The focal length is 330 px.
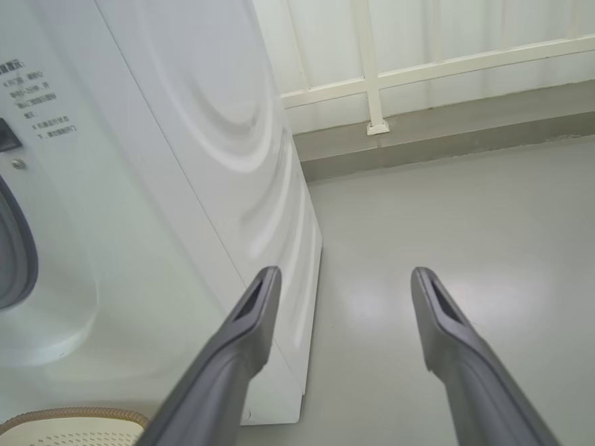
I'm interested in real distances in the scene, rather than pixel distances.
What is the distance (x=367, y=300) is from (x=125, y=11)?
55.6 cm

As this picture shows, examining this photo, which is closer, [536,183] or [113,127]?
[113,127]

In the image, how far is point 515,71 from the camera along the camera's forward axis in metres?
0.968

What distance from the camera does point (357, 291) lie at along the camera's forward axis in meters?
0.654

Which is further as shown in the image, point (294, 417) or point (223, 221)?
point (294, 417)

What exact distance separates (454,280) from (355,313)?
0.654ft

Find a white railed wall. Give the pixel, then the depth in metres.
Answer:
(476,63), 0.886 metres

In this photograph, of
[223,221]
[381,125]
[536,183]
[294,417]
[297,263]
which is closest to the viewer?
[223,221]

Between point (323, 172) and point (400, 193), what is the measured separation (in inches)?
10.79

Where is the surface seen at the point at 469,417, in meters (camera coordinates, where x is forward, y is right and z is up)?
(0.058, 0.032, -0.037)

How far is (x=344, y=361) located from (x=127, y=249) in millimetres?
397

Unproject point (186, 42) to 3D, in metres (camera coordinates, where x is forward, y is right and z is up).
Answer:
(0.311, -0.101, 0.166)

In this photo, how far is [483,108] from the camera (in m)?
0.994

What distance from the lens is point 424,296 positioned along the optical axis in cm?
8.3

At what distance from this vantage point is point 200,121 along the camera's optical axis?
12.52 inches

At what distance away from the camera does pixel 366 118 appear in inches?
43.17

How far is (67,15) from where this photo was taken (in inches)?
7.70

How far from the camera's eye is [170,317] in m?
0.327
